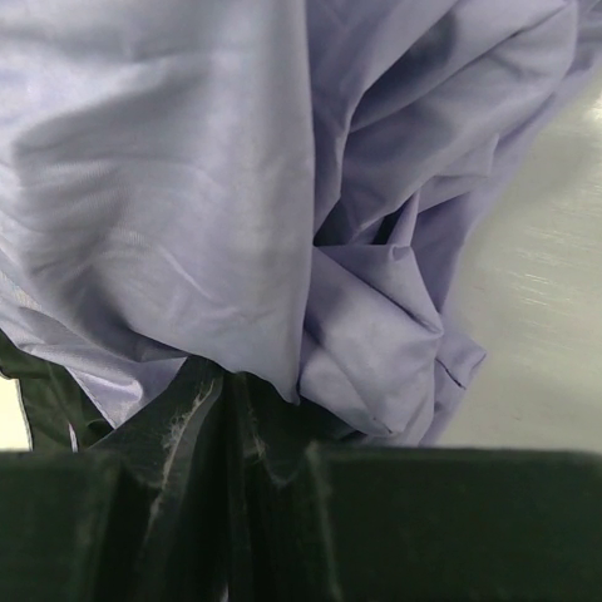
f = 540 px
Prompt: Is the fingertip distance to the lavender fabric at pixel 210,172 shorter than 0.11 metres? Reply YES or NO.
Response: YES

